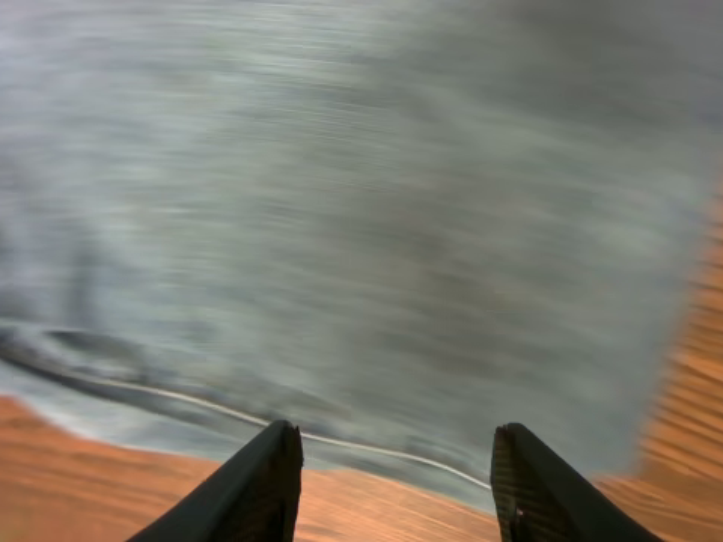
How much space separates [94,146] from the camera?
0.221 metres

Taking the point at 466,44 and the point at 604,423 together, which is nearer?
the point at 466,44

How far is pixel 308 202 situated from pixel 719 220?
158mm

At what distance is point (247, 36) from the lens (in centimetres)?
18.9

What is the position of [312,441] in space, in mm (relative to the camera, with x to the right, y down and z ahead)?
(-24, 87, 250)

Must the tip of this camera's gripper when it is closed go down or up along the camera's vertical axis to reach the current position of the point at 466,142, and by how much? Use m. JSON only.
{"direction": "up", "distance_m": 0.083}

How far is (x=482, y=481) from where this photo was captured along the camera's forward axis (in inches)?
9.18

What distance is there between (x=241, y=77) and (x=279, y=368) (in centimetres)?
13.1

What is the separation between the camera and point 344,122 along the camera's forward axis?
0.627ft

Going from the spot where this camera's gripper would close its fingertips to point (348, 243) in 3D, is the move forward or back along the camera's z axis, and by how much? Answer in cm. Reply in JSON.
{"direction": "forward", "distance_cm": 11.3}

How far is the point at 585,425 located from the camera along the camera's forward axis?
8.26 inches

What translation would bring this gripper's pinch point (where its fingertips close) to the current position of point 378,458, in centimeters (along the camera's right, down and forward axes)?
(0.3, 5.9, 14.9)

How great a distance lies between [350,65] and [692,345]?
0.571 ft

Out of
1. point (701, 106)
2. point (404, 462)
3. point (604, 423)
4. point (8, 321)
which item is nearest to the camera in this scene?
point (701, 106)

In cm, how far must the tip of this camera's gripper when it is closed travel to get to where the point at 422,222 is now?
11.7

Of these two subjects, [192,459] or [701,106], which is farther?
[192,459]

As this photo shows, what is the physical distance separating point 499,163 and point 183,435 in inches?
8.49

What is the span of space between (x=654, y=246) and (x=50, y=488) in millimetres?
360

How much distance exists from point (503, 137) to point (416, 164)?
0.034 meters

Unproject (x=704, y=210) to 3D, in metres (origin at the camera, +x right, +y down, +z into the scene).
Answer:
(0.125, -0.022, 0.169)

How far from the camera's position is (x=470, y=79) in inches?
6.87

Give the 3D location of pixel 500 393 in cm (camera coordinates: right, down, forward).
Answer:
(6.2, 5.5, 21.5)

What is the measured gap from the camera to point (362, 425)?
239 mm

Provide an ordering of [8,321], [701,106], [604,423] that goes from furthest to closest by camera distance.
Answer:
[8,321], [604,423], [701,106]

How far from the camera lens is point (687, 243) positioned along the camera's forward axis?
0.174 m

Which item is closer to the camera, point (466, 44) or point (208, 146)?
point (466, 44)

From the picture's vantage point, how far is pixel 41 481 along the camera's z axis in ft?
1.021
